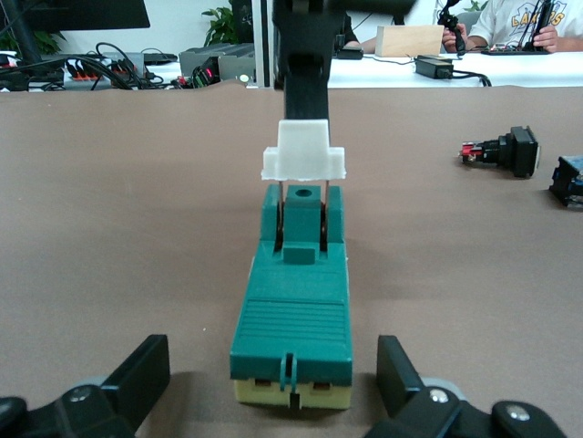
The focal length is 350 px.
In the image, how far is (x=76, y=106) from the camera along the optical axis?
0.57 m

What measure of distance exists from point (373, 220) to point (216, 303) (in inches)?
5.08

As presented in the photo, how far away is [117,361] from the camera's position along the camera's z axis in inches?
6.12

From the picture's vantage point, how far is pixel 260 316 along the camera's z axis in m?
0.14

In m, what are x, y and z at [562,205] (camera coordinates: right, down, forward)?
(0.209, -0.013, 0.273)

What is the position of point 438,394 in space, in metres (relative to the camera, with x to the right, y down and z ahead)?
(0.043, 0.051, 0.105)

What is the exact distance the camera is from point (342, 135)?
16.77 inches

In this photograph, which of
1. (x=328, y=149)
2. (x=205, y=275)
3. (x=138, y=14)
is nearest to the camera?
(x=328, y=149)

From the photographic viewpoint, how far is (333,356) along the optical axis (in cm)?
12.1

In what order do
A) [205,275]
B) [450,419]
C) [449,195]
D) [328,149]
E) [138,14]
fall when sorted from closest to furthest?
1. [450,419]
2. [328,149]
3. [205,275]
4. [449,195]
5. [138,14]

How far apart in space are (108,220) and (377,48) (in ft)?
3.92

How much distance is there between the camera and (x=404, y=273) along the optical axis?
0.21 m

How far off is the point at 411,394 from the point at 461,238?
0.15m

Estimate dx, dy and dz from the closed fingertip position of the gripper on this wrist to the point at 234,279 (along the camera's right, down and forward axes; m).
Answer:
(-0.024, -0.030, 0.038)

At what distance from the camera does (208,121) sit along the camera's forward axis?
1.577 ft

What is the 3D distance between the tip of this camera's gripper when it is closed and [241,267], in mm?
63

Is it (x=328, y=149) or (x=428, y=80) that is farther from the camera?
(x=428, y=80)

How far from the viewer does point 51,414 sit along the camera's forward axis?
0.336ft

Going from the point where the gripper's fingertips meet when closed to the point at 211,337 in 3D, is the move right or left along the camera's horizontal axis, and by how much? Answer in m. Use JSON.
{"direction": "left", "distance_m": 0.029}

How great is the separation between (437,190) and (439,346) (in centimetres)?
16.9

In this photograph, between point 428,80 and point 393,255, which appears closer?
point 393,255

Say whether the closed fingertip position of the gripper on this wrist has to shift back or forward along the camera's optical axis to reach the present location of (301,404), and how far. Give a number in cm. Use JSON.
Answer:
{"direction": "back", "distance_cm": 3.2}

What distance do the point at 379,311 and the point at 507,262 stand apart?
95 millimetres

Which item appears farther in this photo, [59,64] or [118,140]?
[59,64]

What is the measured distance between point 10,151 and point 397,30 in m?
1.16

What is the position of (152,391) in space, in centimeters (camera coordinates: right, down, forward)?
(-5.5, 6.5, 13.5)

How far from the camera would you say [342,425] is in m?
0.13
